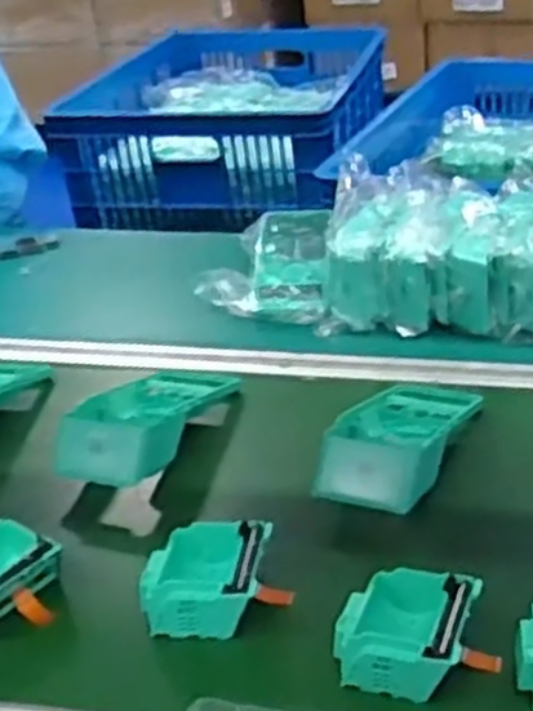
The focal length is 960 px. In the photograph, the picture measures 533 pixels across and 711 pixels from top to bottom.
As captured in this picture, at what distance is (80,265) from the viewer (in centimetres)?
123.1

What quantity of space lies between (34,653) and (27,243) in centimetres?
75.6

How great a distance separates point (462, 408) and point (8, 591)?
1.273 ft

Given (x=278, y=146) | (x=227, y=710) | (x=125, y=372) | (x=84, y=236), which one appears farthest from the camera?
(x=278, y=146)

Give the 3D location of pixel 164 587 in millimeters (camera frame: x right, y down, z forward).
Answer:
(-65, 151, 622)

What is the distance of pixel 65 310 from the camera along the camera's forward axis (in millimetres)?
1167

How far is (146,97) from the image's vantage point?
2.151 metres

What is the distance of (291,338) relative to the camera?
40.78 inches

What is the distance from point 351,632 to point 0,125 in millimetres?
1045

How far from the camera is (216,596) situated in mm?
601

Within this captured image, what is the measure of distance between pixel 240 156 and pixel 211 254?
0.589m

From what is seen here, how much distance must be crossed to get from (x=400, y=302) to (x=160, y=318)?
0.951 feet

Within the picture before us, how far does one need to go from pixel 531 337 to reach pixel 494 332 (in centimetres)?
3.8

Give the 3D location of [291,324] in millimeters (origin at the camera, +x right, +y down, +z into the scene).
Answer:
(28, -32, 1040)

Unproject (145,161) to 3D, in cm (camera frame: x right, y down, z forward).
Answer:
(-20.9, -33.9, 178.8)

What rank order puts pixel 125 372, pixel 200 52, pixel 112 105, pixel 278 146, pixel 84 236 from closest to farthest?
pixel 125 372, pixel 84 236, pixel 278 146, pixel 112 105, pixel 200 52

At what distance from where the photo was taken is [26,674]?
64.5 centimetres

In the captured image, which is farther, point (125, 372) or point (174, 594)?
point (125, 372)

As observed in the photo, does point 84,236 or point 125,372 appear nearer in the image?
point 125,372

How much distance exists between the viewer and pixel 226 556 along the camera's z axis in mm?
645

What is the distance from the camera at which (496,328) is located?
957mm

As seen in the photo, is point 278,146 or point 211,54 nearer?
point 278,146

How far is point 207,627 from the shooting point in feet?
2.026
